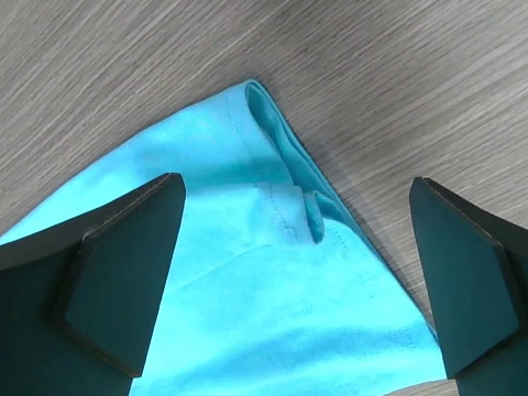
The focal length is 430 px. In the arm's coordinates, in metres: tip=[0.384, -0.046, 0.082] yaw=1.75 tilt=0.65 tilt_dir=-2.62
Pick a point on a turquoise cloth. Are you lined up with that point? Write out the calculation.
Turquoise cloth: at (284, 307)
Where the gripper would land if lowered vertically: (329, 139)
Error right in the picture: about -0.024 m
Error up in the picture: about -0.102 m
Picture right, in the arm's axes = (cos(yaw), sin(yaw)) = (cos(1.75), sin(1.75)) = (-0.178, 0.984)
Picture up, in the arm's axes = (-sin(yaw), cos(yaw)) = (-0.984, -0.178)
Move = error right * picture right + error up * picture up = -0.024 * (-0.178, 0.984) + (-0.102) * (-0.984, -0.178) = (0.105, -0.005) m
Goal = tip + move = (0.384, -0.046) + (0.105, -0.005) = (0.489, -0.051) m
Distance to move = sqrt(0.105^2 + (-0.005)^2) = 0.105 m
Lined up (within 0.02 m)? 0.105 >= 0.02, so no
